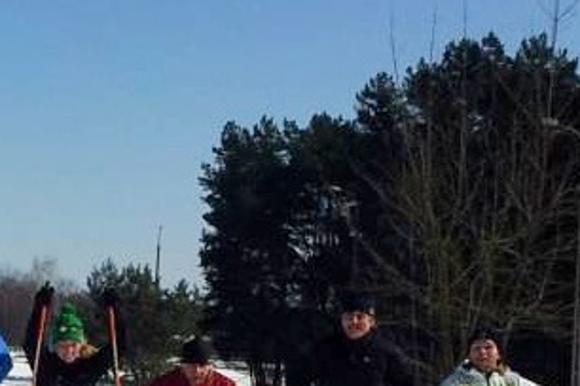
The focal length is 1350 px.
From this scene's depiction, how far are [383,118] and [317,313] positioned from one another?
36.5 ft

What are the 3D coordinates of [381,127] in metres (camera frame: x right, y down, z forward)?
(3.13, -2.22, 46.27)

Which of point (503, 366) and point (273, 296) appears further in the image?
point (273, 296)

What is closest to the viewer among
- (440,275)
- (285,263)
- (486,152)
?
(440,275)

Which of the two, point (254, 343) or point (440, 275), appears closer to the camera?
point (440, 275)

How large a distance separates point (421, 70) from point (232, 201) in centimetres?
2851

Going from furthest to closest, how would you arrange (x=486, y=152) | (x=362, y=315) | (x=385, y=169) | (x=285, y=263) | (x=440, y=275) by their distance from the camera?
(x=285, y=263), (x=385, y=169), (x=486, y=152), (x=440, y=275), (x=362, y=315)

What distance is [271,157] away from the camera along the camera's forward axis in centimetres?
5795

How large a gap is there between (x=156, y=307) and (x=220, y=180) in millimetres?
14724

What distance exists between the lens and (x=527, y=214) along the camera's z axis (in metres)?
24.9

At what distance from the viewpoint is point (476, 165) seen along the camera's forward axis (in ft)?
97.8

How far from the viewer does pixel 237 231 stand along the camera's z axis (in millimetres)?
57005

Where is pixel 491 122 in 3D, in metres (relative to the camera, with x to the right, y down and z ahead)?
(4.68, -1.64, 31.55)

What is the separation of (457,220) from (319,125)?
3251cm

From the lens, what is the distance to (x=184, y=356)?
23.9 ft

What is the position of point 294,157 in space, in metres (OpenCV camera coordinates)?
(0.20, -1.47, 56.98)

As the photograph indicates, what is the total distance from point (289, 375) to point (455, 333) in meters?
17.6

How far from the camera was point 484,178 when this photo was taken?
2849 centimetres

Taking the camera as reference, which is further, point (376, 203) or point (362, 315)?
point (376, 203)

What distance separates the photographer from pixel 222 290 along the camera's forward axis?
5872cm

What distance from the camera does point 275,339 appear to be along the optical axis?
56.0 metres

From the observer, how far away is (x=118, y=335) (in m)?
7.91

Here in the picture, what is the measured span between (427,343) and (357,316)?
26551mm
